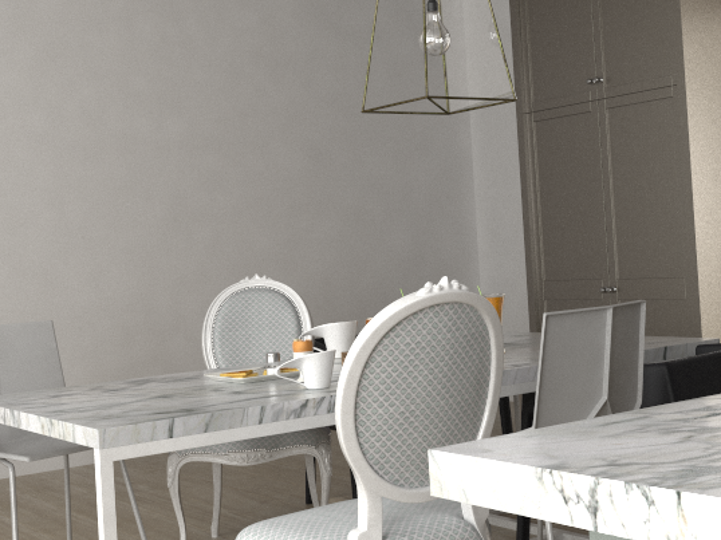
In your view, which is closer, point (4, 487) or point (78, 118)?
point (4, 487)

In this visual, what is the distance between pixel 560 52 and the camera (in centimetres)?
535

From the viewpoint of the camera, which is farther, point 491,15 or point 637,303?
point 491,15

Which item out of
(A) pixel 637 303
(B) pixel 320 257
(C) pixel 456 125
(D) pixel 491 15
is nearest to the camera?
(A) pixel 637 303

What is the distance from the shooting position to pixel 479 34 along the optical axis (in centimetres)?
327

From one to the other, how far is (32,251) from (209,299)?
2.89 feet

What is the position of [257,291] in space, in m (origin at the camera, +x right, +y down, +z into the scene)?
(-0.33, 0.07, 3.90)

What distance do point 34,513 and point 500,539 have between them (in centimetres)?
184

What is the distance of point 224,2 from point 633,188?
2257 mm

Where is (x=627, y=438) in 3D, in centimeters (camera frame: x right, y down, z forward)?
(21, 13, 94)

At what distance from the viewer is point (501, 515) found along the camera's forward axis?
12.7 feet

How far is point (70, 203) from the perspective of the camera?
546 cm

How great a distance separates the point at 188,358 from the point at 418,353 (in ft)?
12.5

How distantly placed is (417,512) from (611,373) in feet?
1.82

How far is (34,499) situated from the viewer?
476 cm

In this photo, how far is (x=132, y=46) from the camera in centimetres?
563

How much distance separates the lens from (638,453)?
34.5 inches

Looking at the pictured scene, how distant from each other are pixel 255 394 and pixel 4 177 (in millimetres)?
3017

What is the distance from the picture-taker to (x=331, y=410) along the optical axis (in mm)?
2558

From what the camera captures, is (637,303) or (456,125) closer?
(637,303)

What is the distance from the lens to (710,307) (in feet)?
15.6

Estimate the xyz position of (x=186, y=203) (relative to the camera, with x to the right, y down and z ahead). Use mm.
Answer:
(-829, -323, 5768)

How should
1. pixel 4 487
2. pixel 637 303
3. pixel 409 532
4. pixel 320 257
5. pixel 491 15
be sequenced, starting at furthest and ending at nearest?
1. pixel 320 257
2. pixel 4 487
3. pixel 491 15
4. pixel 637 303
5. pixel 409 532
